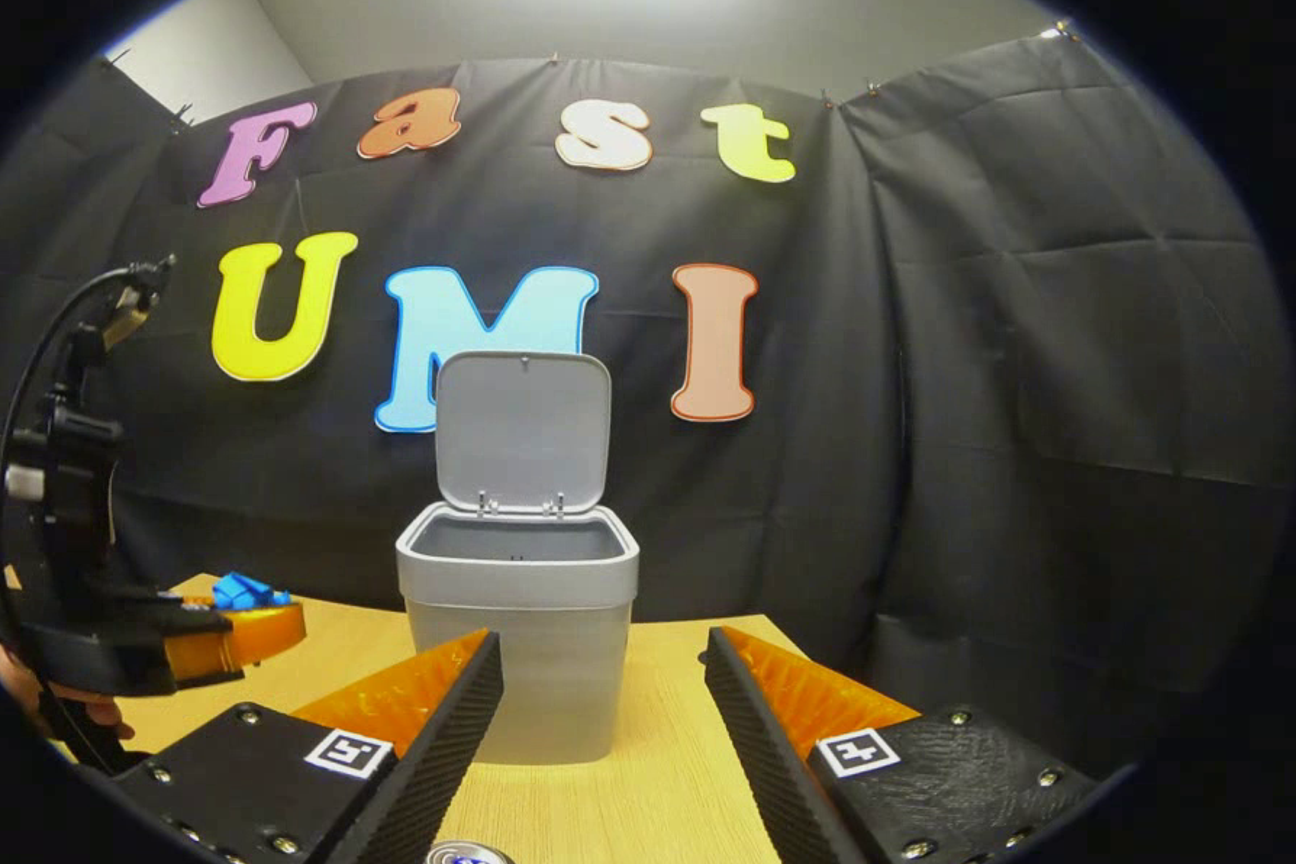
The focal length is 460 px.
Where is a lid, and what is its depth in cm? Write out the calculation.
Pixel: (525, 400)
Edge pixels: (437, 432), (609, 432)
Span in the image = 609 - 437 = 172 px
Physical span ≈ 19.1 cm
Distance = focal length · physical span / span in the image = 460 · 19.1 / 172 = 51.1 cm
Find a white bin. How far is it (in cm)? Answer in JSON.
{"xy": [467, 545], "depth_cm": 49.9}
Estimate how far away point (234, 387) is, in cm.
63.3
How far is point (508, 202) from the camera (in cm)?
70.3
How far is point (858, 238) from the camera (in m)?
0.727
